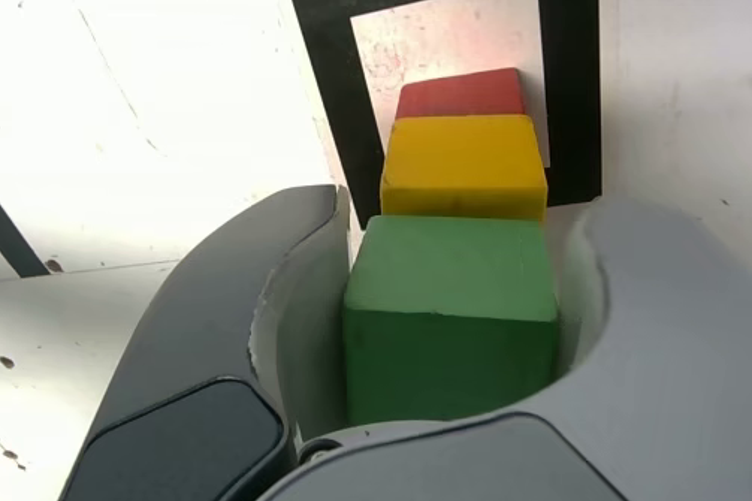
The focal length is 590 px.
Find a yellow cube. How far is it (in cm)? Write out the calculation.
Position in the image: (461, 166)
Edge pixels: (386, 162), (541, 168)
Span in pixels = √((541 - 386)² + (168 - 162)²) = 155 px
Real span ≈ 3.9 cm
Distance = focal length · real span / span in pixels = 590 · 3.9 / 155 = 14.8 cm
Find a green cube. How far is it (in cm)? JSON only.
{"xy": [447, 298], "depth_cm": 11.2}
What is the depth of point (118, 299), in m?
0.31
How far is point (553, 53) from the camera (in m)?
0.20
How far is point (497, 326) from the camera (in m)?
0.11
